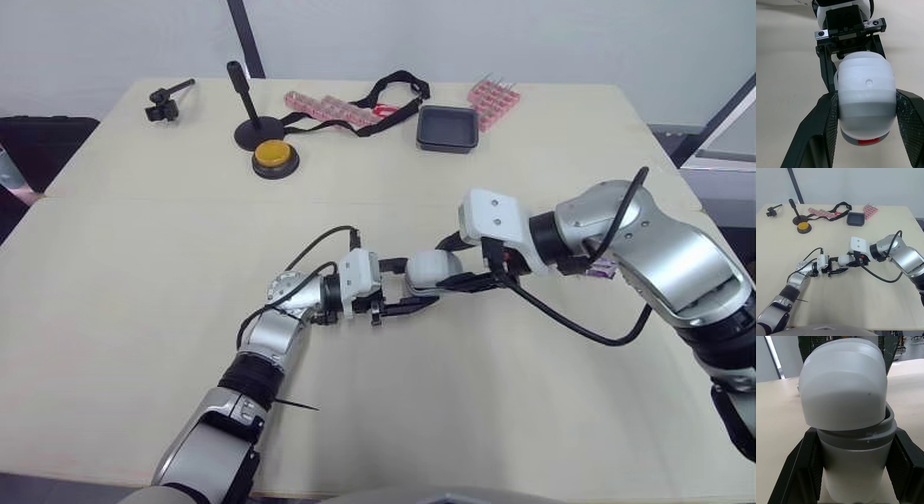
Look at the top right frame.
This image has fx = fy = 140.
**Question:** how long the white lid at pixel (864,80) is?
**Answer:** about 2.6 in

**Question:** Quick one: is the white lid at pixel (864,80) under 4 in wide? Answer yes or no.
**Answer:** yes

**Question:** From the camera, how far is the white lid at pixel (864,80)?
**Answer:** about 3.5 in

